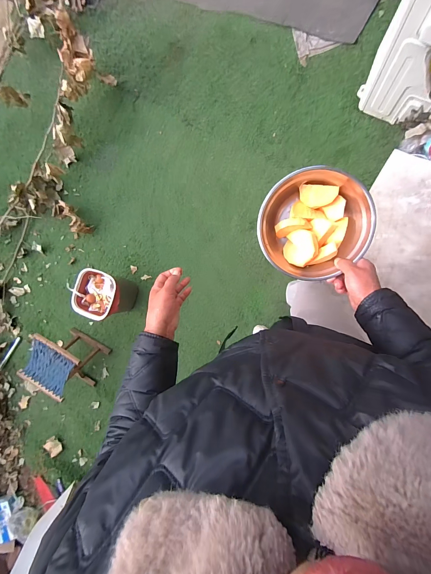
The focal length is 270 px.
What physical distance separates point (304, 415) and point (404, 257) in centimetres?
138.2

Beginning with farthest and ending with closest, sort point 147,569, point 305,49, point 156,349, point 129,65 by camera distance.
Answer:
point 129,65, point 305,49, point 156,349, point 147,569

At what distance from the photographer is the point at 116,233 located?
160.0 cm

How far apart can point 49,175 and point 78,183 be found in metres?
0.16

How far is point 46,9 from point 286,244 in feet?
6.79

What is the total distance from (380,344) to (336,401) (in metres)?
0.27

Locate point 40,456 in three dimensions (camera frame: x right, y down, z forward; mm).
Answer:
(-1072, 1038, 1637)

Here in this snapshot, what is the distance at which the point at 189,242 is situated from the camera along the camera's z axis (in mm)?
1519

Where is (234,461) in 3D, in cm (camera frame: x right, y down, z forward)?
(1.4, 13.2, 20.2)

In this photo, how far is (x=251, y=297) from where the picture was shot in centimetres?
143.5

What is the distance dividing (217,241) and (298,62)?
1000 millimetres

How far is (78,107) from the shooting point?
1.64 meters

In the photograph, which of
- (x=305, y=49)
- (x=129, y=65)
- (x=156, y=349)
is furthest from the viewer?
(x=129, y=65)

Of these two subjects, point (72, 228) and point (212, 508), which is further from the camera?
point (72, 228)

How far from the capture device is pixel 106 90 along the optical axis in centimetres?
162.5

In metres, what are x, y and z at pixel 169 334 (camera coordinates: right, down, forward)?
(-0.086, 0.090, 0.502)

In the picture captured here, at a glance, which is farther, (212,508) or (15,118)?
(15,118)

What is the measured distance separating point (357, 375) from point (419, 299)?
123.2cm

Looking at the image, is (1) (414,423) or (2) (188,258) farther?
(2) (188,258)

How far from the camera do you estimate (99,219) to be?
63.47 inches

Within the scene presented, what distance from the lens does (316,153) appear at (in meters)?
1.39

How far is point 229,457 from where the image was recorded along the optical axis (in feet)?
0.67

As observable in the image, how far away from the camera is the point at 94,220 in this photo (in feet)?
5.30
